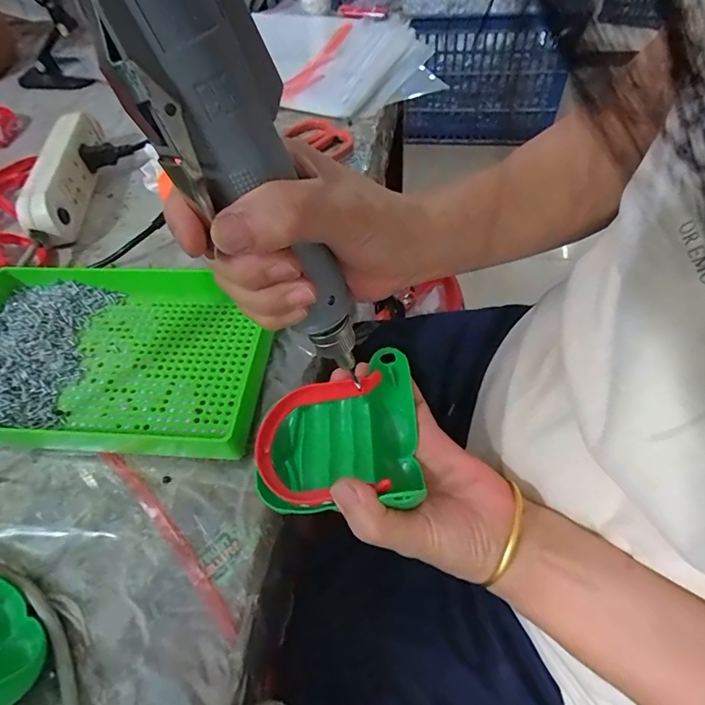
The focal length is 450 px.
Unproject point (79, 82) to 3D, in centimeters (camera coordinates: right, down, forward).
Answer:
(-41.0, -40.6, 68.2)

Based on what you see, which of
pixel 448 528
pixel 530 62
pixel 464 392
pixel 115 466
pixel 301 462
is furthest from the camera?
pixel 530 62

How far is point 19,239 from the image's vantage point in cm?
44.8

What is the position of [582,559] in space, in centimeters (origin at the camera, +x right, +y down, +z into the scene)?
(12.1, 10.9, 23.9)

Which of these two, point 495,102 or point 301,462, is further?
point 495,102

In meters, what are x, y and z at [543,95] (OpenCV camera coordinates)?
(0.634, -0.855, 1.506)

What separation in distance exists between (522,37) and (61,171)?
149.3 centimetres

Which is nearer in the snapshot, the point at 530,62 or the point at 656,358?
the point at 656,358

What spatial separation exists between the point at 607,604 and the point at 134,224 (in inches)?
20.09

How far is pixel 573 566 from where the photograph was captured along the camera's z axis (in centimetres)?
23.8

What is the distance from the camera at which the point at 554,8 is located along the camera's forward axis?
144.6cm

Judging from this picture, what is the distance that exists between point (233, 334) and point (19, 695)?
237 millimetres

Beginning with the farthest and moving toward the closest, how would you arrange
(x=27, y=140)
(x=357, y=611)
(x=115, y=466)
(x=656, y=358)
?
(x=27, y=140) → (x=357, y=611) → (x=115, y=466) → (x=656, y=358)

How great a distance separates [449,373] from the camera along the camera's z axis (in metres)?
0.441

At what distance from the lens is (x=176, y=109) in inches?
5.55

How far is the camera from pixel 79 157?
1.604 ft

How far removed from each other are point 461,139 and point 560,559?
1692 mm

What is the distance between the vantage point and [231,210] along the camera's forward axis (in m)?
0.161

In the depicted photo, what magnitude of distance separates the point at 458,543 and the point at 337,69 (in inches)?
23.14

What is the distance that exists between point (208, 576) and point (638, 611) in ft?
0.757

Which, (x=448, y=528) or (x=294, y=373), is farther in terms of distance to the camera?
(x=294, y=373)

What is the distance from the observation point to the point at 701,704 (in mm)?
199

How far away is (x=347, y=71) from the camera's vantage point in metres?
0.585
